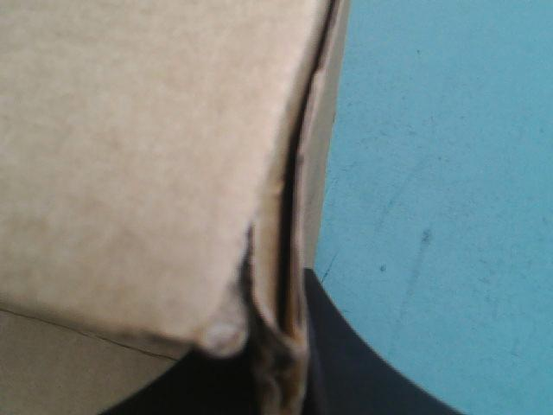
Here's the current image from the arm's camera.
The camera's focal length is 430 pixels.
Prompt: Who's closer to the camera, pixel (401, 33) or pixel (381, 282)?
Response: pixel (381, 282)

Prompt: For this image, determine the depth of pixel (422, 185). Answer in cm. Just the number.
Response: 30.1

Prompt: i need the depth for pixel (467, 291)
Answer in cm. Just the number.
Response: 27.8

